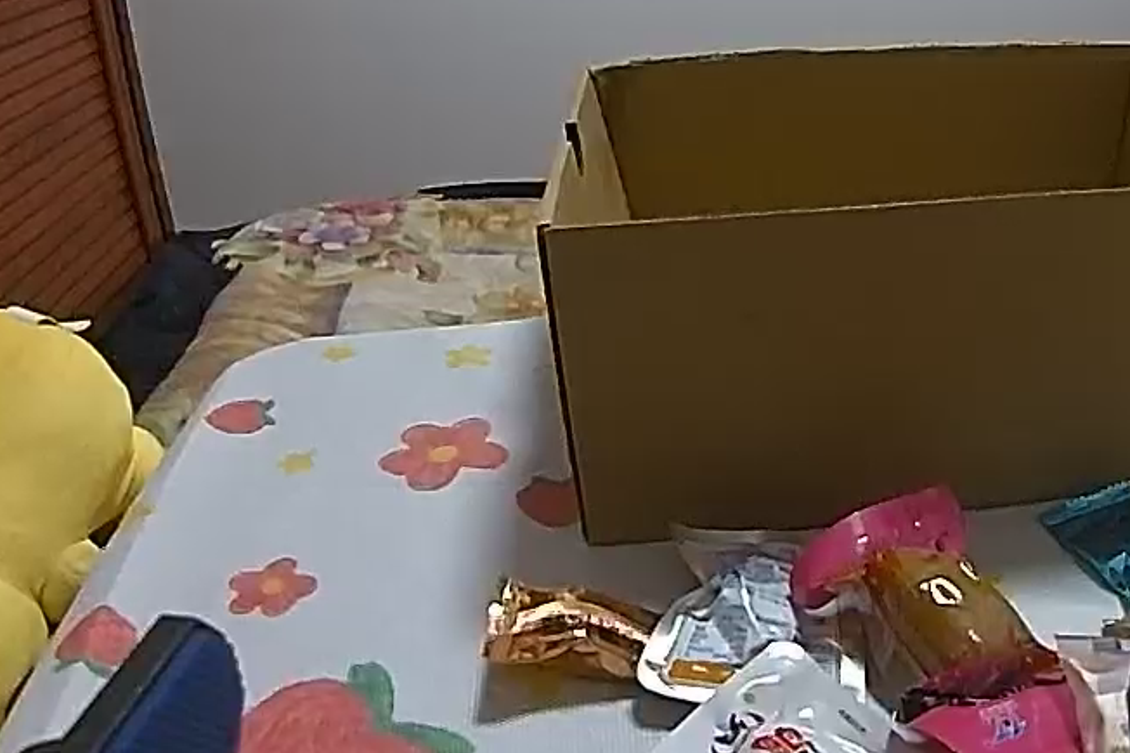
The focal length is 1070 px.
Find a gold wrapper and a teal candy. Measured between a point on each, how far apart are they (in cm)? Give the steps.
Gold wrapper: pixel (553, 625), depth ≈ 30.9 cm
Teal candy: pixel (1125, 540), depth ≈ 33.4 cm
Difference across the image ≈ 18.8 cm
Depth difference = 33.4 - 30.9 = 2.5 cm
Total distance = sqrt(difference across the image^2 + depth difference^2) = sqrt(18.8^2 + 2.5^2) = 19.0 cm
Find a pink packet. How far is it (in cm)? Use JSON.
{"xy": [922, 628], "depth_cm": 28.9}
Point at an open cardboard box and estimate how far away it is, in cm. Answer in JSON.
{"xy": [961, 281], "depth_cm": 33.5}
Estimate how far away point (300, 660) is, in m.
0.327
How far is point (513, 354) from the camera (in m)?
0.524
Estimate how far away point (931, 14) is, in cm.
222.5
